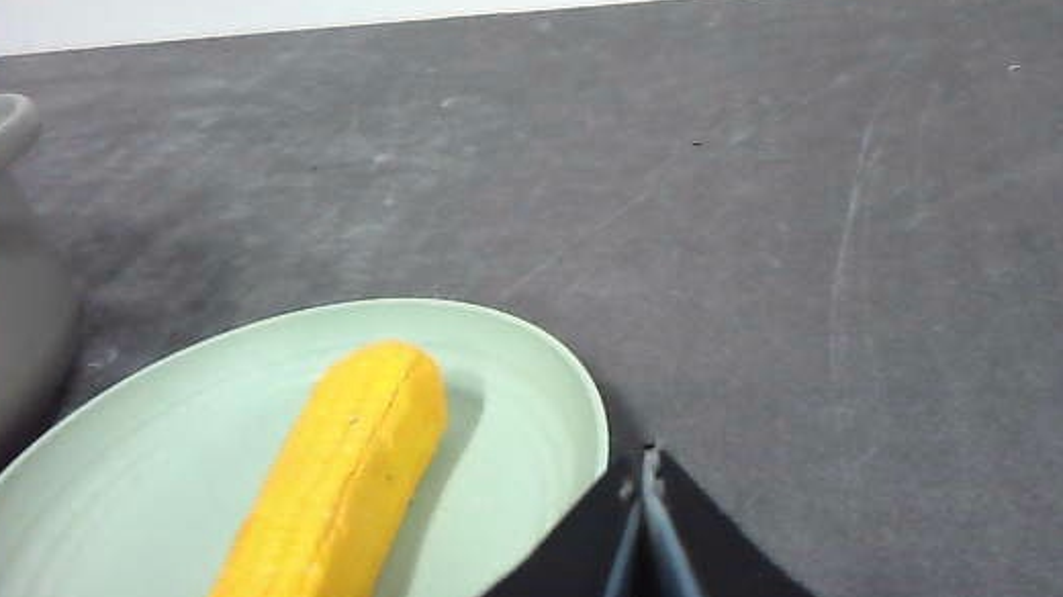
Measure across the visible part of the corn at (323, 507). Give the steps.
True size ≈ 3.9 cm
Endpoints: (267, 480), (392, 541)
Size in the image = √((392 − 267)² + (541 − 480)²) = 139 px
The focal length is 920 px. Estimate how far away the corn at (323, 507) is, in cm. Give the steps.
Distance from the camera = focal length × true size ÷ size in the image = 920 × 3.9 ÷ 139 = 25.8 cm
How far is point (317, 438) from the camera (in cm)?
27.1
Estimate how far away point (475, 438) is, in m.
0.317
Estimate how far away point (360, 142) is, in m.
0.560
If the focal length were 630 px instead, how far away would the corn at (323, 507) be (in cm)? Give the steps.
Distance from the camera = focal length × true size ÷ size in the image = 630 × 3.9 ÷ 139 = 17.7 cm
